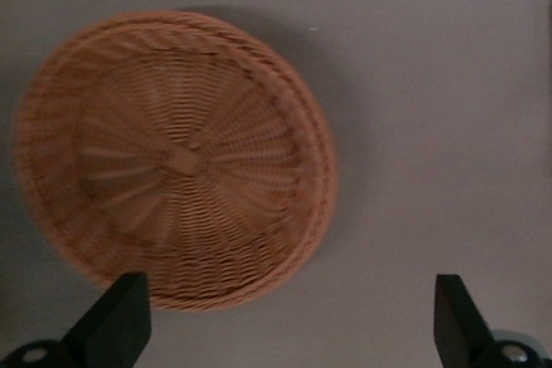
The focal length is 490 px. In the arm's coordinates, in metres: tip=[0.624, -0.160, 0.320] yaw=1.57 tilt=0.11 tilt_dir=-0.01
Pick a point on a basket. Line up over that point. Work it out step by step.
Basket: pixel (172, 157)
Where the gripper would land: (316, 102)
Gap right in the picture ≈ -0.144 m
Gap up in the picture ≈ -0.063 m
Picture right, in the arm's axes = (cos(yaw), sin(yaw)) = (cos(1.57), sin(1.57)) = (0.001, 1.000)
Picture up, in the arm's axes = (-sin(yaw), cos(yaw)) = (-1.000, 0.001)
Move = gap right · picture right + gap up · picture up = -0.144 · (0.001, 1.000) + (-0.063) · (-1.000, 0.001) = (0.063, -0.144) m
Target = tip + move = (0.624, -0.160) + (0.063, -0.144) = (0.687, -0.304) m
Distance to move = √(0.063² + (-0.144)²) = 0.157 m
Already lined up (within 0.02 m)? 0.157 ≥ 0.02, so no
